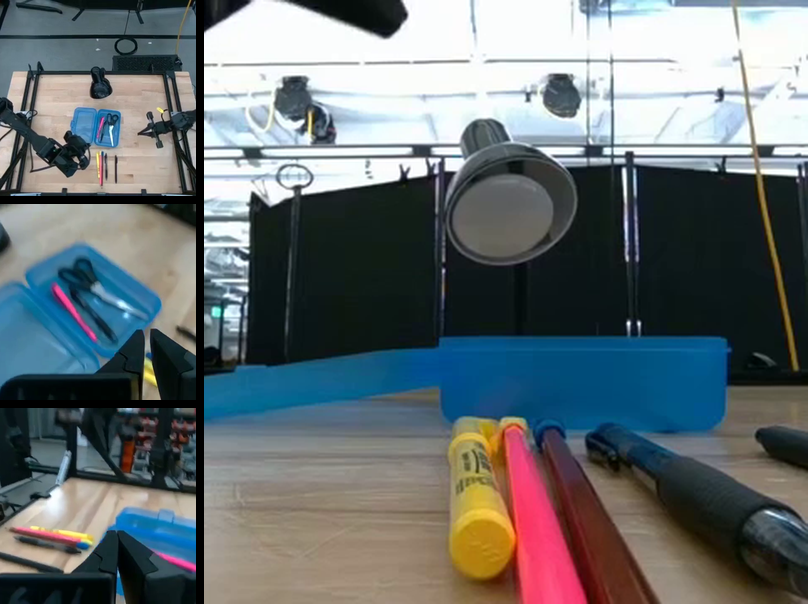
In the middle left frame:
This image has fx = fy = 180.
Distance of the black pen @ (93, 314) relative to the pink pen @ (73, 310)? approximately 3.4 cm
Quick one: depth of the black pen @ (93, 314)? approximately 31.6 cm
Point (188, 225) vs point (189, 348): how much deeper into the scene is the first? approximately 22.2 cm
